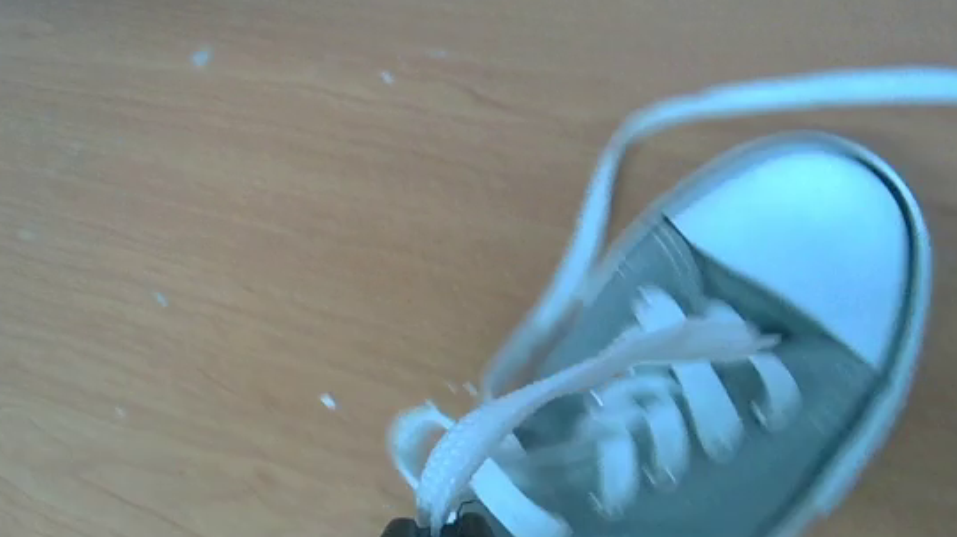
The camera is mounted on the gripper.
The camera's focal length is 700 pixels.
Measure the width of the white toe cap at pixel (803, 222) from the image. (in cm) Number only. 5.5
